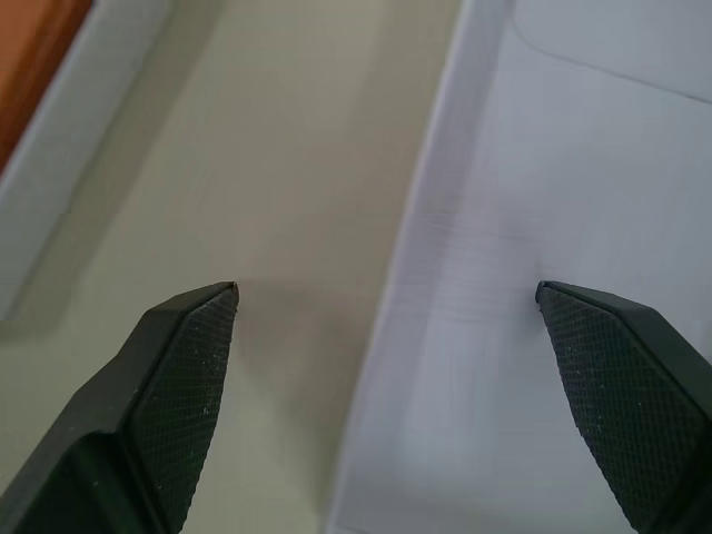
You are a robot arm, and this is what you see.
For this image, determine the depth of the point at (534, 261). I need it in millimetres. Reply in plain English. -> Looking through the camera, the point at (534, 261) is about 108 millimetres away.
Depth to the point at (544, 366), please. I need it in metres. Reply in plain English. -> Looking through the camera, the point at (544, 366) is about 0.107 metres away.
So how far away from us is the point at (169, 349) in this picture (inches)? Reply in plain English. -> In this image, the depth of the point at (169, 349) is roughly 2.6 inches.
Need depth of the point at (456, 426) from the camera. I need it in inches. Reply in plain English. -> Along the camera's viewing axis, the point at (456, 426) is 4.2 inches out.
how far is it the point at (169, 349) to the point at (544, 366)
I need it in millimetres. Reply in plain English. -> A straight line from the point at (169, 349) to the point at (544, 366) would be 86 millimetres long.
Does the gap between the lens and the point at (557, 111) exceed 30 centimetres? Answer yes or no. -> No.
